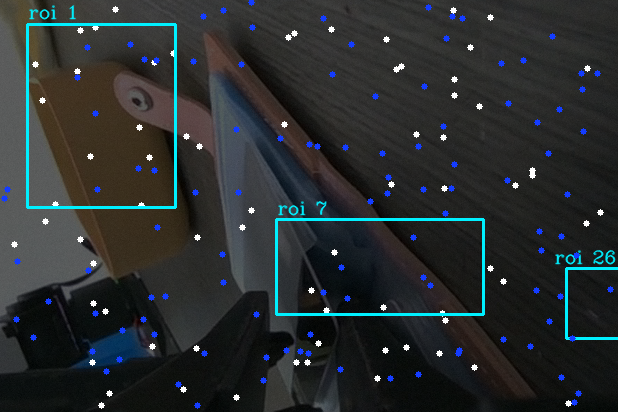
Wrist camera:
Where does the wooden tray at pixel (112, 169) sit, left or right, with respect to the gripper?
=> left
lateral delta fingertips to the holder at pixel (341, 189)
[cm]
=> right 1.0
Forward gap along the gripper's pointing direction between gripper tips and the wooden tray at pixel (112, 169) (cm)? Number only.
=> 9.9
